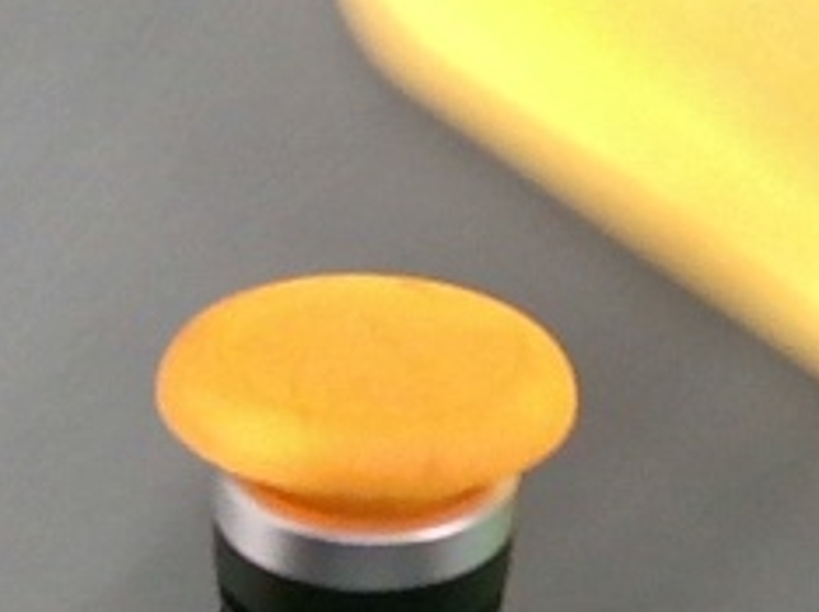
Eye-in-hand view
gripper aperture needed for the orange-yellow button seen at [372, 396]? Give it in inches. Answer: Around 1.5in
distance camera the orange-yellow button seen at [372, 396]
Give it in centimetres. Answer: Around 12.3cm
